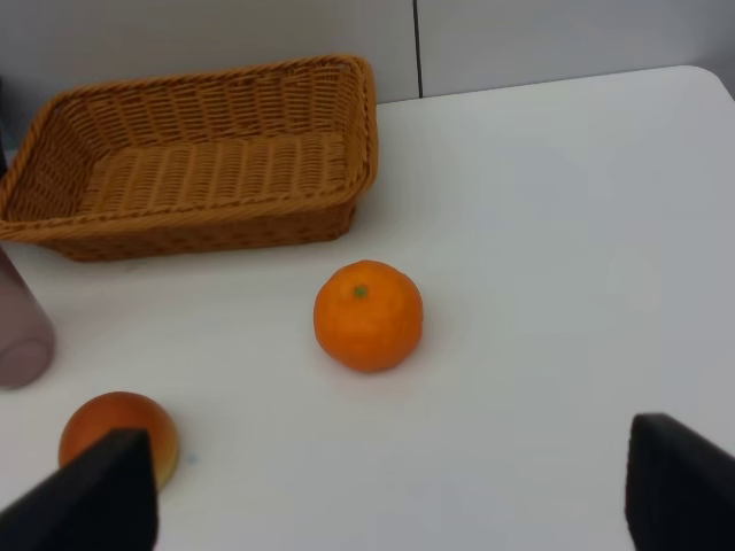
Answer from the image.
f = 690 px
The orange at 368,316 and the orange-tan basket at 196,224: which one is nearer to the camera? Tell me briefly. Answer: Should be the orange.
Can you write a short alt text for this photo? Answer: Two round orange-red fruits and an empty brown basket on a white table.
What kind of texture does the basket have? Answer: A woven, wicker-like texture.
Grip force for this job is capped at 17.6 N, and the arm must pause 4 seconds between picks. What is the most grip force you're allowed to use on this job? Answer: I can use at most 17.6 N of grip force.
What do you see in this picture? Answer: Your wrist camera shows a white table with an empty brown basket at the back, two round orange-red fruits in front of it, a dull mauve object at the left edge, and dark blurry gripper fingers at the bottom corners.
